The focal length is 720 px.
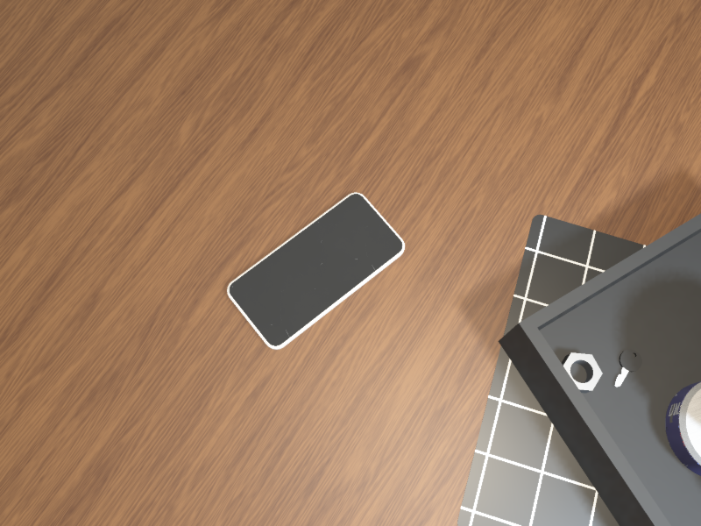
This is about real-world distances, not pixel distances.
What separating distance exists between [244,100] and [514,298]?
332mm

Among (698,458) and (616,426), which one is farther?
(616,426)

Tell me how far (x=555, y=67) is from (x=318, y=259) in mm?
327

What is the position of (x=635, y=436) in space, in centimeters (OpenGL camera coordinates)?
(25.2, -15.3, -64.1)

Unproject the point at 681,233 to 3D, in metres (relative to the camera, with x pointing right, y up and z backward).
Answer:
(0.285, 0.025, -0.623)

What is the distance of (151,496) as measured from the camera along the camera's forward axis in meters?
0.61

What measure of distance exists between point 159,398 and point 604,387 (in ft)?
1.30

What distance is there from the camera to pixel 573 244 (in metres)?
0.70

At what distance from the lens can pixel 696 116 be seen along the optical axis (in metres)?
0.74

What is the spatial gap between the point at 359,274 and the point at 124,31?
358 millimetres

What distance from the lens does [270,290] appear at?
665 millimetres

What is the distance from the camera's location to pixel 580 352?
2.171 feet

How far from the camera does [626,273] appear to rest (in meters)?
0.61

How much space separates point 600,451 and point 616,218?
0.24 metres

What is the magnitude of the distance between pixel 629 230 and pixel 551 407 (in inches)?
7.89

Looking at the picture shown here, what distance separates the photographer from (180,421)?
0.64m

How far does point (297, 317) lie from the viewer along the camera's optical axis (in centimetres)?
65.8

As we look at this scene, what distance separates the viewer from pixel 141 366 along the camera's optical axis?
0.65 metres

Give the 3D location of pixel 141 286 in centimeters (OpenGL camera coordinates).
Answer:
(-19.3, -2.2, -67.1)

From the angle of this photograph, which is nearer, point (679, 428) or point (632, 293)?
point (679, 428)
